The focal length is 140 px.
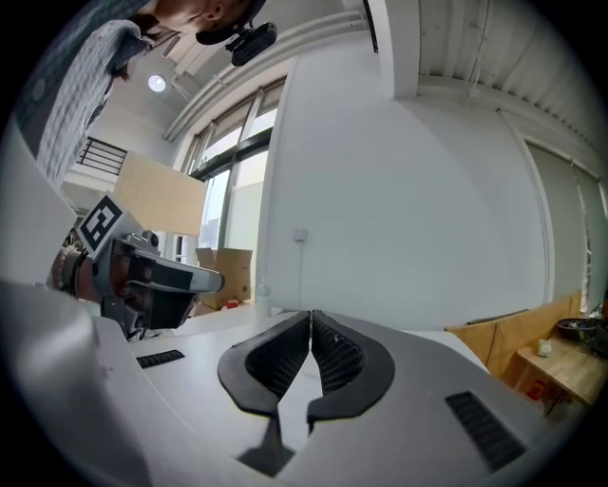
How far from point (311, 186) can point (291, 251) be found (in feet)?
1.56

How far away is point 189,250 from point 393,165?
2161 mm

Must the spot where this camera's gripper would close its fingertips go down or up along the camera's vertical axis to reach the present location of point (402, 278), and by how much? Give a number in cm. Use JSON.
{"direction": "down", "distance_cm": 14.7}

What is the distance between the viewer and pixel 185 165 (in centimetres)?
310.3

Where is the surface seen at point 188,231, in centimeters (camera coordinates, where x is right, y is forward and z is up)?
(-137.1, 133.4, 11.6)

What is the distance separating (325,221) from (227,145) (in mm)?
2687

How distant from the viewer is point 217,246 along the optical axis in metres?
1.79

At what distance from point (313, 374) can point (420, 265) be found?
2.394ft

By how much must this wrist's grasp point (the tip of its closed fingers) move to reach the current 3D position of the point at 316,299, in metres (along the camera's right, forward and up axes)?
(0.050, 0.764, -0.310)

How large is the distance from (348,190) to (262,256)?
763mm

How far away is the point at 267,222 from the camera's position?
3.509ft

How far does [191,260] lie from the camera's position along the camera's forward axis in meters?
1.41

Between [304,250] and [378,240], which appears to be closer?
[378,240]

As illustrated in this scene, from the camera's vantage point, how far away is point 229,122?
7.931ft

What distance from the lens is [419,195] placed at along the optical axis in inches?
27.56

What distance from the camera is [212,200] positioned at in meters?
2.04

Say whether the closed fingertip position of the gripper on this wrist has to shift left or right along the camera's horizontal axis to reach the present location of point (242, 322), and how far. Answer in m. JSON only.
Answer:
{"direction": "left", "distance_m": 0.328}

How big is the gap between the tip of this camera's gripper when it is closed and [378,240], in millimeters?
778

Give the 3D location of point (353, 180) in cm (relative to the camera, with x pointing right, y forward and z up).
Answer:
(28.3, 86.3, 39.7)

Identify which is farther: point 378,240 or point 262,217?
point 262,217

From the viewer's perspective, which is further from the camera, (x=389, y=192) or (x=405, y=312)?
(x=389, y=192)

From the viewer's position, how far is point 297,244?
0.97 metres

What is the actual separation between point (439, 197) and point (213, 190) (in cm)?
285.8

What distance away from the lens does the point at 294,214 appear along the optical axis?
1003 mm

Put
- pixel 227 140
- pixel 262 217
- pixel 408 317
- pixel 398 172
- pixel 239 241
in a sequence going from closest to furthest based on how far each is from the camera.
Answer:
pixel 408 317 → pixel 398 172 → pixel 262 217 → pixel 239 241 → pixel 227 140

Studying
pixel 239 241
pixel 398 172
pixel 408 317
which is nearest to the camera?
pixel 408 317

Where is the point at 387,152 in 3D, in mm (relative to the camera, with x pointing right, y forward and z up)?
(509, 792, 589)
